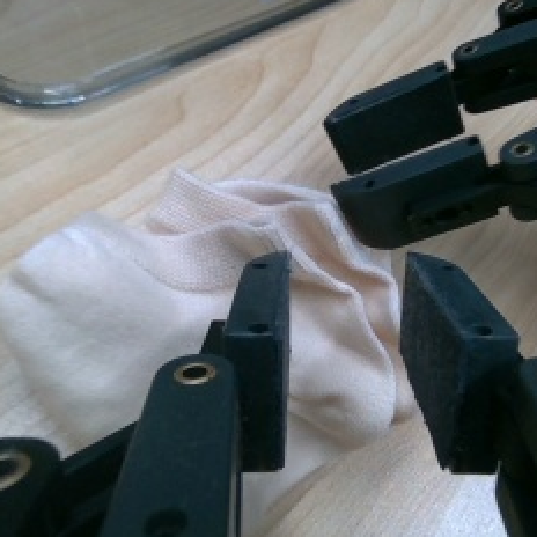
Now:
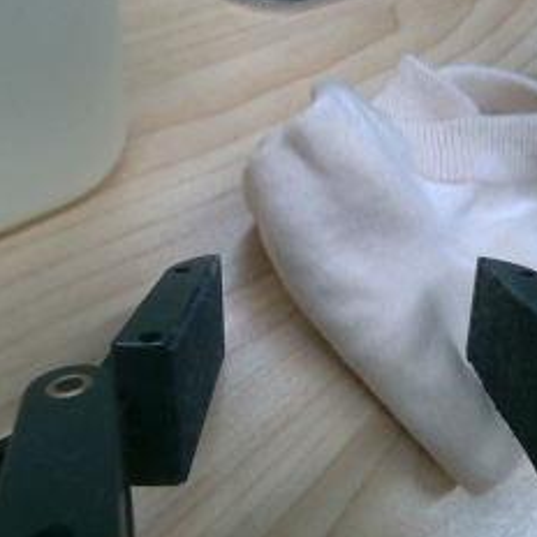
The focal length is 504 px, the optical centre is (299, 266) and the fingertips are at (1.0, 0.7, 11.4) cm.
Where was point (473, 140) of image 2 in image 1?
[220, 248]
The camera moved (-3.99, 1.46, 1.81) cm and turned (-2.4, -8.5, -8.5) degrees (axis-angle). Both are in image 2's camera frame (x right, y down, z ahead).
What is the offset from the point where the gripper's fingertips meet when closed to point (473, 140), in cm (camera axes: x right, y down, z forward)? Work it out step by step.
In image 1: (220, 248)
Lens distortion: small
With the camera's turn undone = (220, 248) rotated by (2.4, 8.5, 8.5) degrees = (300, 221)
Parallax in x = 300 - 473 = -173 px
Pixels from centre = 300 - 299 = 1 px
Depth = (focal length × move right - pixels from centre × move ahead) / parallax = (504 × (-3.99) - 1 × 1.81) / (-173) = (-2010.96 - 1.81) / (-173) = -2012.77 / (-173) = 11.6 cm
Right of the camera = (x - centre x) × depth / focal length = (473 - 299) × 11.6 / 504 = 4.0 cm
Down from the camera = (y - centre y) × depth / focal length = (140 - 266) × 11.6 / 504 = -2.9 cm
From the fingertips = (right, down, depth) - fingertips = (4.0, -2.9, 11.6) - (1.0, 0.7, 11.4) = (3.0, -3.6, 0.2) cm
Is that point where the fingertips would close? no
